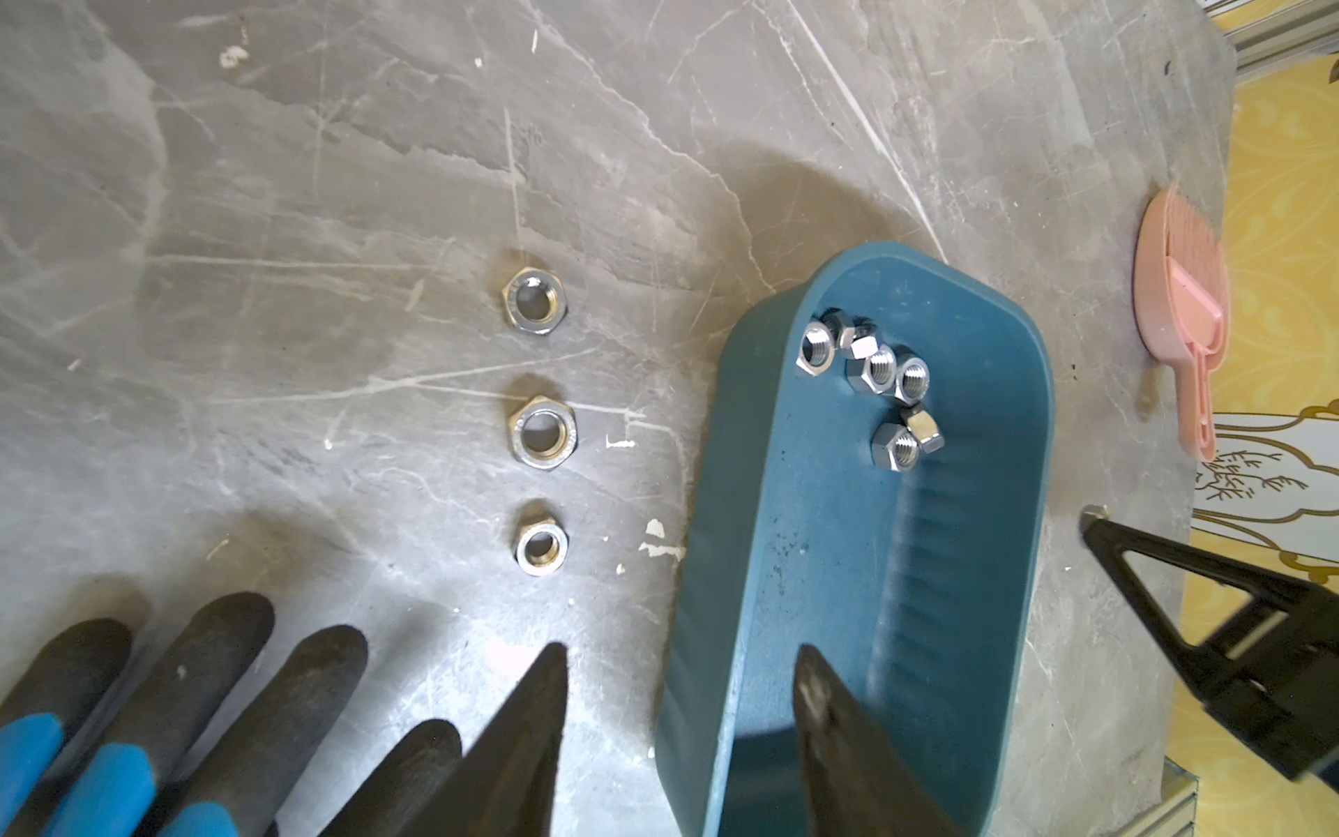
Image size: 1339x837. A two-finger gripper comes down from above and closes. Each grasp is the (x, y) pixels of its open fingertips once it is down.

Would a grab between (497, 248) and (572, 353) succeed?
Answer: Yes

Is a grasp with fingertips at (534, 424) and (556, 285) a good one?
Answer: No

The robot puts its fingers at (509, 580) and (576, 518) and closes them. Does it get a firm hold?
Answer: Yes

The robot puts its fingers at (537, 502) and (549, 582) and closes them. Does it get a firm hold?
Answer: Yes

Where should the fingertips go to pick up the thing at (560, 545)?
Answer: [[489, 578], [585, 511]]

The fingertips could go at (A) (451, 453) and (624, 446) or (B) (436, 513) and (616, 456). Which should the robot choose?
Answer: A

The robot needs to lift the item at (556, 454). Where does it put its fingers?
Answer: [[512, 490], [572, 374]]

